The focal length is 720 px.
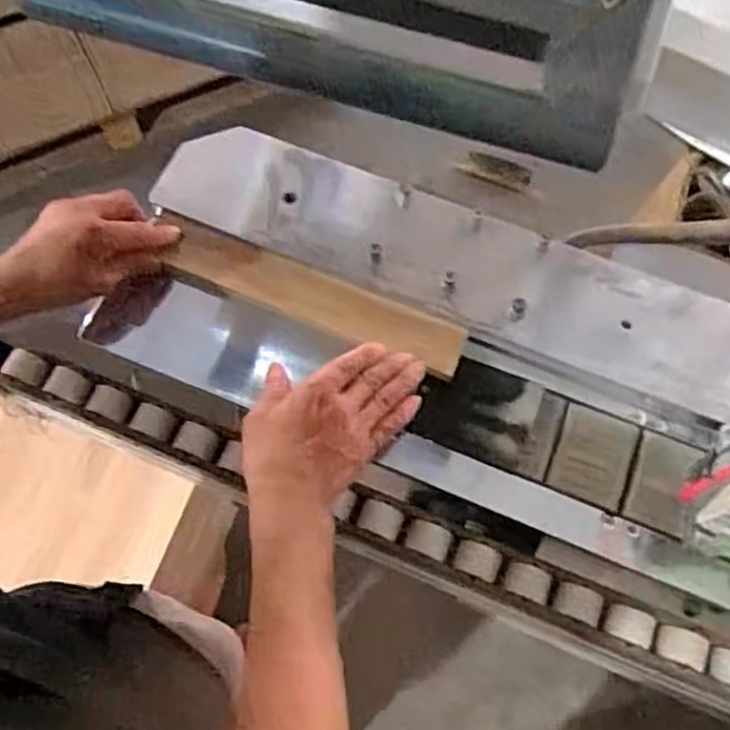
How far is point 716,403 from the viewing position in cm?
61.3

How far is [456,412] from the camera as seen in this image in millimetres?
606

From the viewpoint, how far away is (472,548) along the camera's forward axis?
0.581m

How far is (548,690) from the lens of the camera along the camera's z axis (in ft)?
4.582

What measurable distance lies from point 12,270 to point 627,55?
0.468 meters

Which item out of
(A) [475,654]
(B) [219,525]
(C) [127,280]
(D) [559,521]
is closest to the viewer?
(D) [559,521]

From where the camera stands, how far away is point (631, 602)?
0.565 metres

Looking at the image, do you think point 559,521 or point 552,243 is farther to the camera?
point 552,243

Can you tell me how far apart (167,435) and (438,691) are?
1.027 metres

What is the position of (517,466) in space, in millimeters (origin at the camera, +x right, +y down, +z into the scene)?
(126, 83, 594)

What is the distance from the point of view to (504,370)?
2.053 ft

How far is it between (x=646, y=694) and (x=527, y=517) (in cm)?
99.4

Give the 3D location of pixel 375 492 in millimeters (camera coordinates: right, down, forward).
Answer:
(8, 104, 591)

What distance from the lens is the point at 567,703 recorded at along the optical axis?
138.4 cm

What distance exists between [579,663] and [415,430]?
104.8 cm

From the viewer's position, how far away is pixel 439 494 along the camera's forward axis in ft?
1.940

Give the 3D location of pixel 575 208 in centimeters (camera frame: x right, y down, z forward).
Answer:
(30.2, -22.5, 103.9)

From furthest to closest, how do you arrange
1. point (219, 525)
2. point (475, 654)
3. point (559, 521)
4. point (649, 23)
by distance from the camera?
point (475, 654)
point (219, 525)
point (559, 521)
point (649, 23)

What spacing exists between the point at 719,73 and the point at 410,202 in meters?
0.262

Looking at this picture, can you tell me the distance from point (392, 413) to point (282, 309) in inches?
5.69

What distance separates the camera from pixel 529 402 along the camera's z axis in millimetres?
615

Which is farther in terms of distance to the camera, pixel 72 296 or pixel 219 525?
pixel 219 525

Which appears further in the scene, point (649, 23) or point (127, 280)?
point (127, 280)
